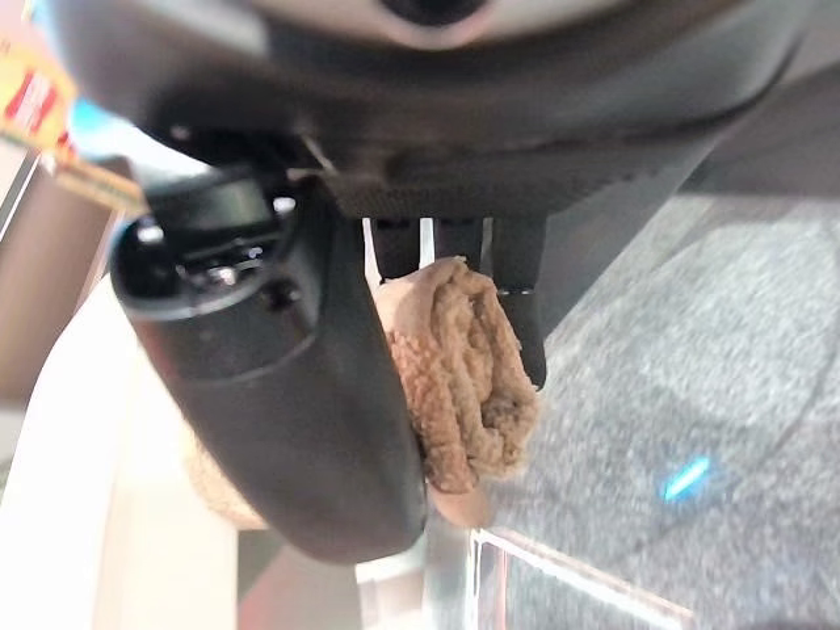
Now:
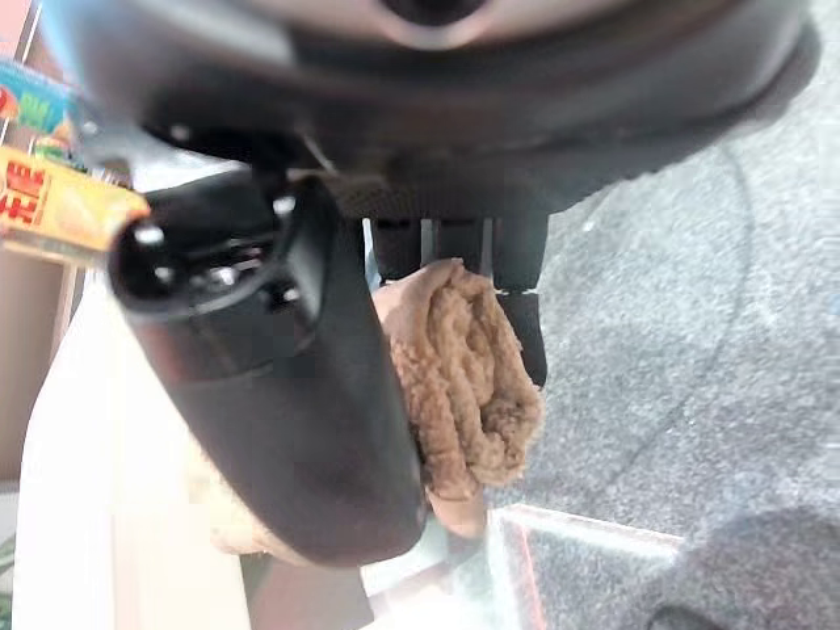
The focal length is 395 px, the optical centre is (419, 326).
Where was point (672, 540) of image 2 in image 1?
[692, 623]
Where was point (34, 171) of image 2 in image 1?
hidden
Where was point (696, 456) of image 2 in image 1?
[737, 544]
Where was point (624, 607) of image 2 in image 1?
out of view
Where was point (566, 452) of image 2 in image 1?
[590, 506]
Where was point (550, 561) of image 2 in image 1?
[549, 617]
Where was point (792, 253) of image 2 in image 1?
out of view
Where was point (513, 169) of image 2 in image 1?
on the gripper
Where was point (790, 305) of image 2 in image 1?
out of view
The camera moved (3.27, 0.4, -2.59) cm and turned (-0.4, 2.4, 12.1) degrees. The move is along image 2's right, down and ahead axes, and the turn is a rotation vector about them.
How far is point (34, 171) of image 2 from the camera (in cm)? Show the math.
In image 1: hidden, so can't triangulate
Estimated depth ~ 35.5 cm
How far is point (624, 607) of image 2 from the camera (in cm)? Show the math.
In image 1: out of view, so can't triangulate
Estimated depth ~ 42.0 cm
